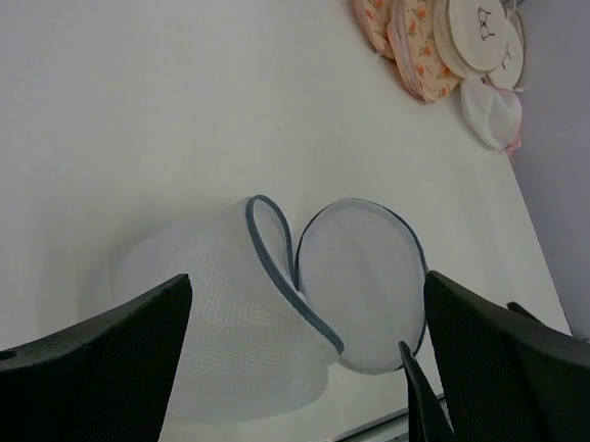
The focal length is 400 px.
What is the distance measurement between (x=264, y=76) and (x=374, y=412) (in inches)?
16.42

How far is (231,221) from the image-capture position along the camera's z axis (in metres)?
0.277

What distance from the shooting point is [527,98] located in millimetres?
854

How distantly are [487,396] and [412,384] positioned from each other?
0.596 ft

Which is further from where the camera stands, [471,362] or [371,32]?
[371,32]

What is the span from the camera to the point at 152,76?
0.419 metres

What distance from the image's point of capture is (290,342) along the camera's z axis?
26.7 cm

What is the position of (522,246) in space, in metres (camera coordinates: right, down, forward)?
(0.419, 0.047, 0.719)

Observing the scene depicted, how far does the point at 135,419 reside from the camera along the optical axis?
101 mm

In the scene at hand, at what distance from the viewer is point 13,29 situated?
360mm

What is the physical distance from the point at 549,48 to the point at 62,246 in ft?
3.118

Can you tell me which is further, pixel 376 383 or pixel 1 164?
pixel 376 383

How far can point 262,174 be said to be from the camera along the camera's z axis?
17.77 inches

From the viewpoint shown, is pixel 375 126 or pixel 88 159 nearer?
pixel 88 159

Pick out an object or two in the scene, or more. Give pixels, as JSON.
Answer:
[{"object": "round lid", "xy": [364, 285]}]

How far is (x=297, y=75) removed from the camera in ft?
1.770

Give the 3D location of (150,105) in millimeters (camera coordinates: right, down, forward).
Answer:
(-144, -115, 405)

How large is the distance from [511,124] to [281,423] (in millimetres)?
617
